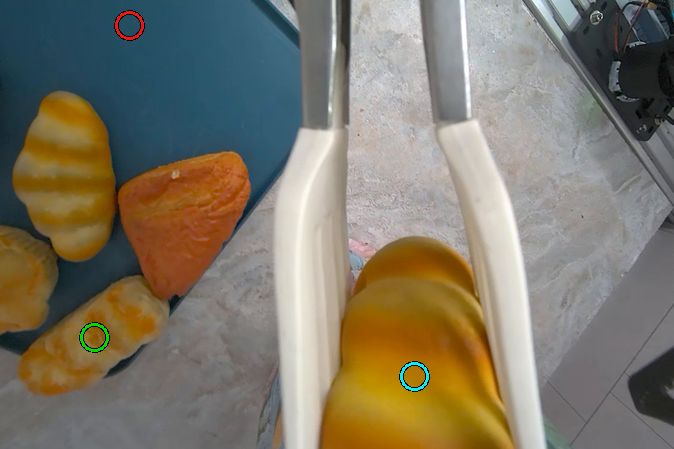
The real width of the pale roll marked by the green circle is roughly 6 cm.
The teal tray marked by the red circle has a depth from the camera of 28 cm.
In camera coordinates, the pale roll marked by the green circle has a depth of 28 cm.
